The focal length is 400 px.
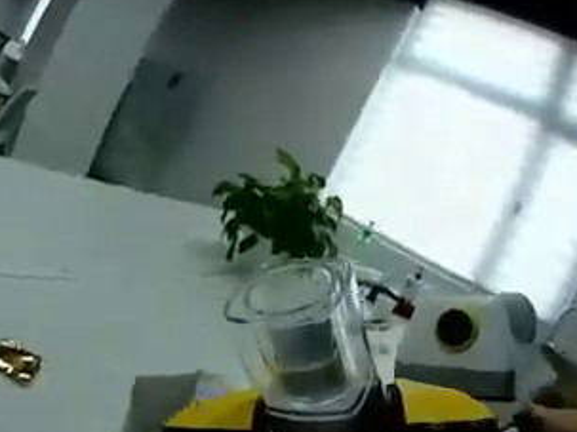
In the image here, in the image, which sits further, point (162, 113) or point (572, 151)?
point (162, 113)

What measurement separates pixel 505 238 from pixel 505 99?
905 mm

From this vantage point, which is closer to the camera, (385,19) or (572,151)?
(572,151)

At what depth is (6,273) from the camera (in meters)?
0.53

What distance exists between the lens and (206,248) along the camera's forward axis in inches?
47.43

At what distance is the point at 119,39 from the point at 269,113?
4.387 ft

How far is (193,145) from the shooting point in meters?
3.29

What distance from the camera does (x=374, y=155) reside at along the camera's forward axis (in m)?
2.66

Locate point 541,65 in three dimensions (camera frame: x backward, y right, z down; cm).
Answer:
(-214.8, 165.5, -99.2)

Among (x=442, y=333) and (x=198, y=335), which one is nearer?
(x=442, y=333)

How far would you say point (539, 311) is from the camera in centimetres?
203.4

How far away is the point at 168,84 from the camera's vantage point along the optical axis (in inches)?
139.29

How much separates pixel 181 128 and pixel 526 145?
2.72m

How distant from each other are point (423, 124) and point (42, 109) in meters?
2.71

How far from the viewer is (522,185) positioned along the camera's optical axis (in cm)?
217.0

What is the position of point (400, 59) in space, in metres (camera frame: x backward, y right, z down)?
(-2.641, 0.785, -1.111)

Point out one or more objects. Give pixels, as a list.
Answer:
- clear-capped bottle (307,362)

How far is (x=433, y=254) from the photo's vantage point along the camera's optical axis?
240.4cm
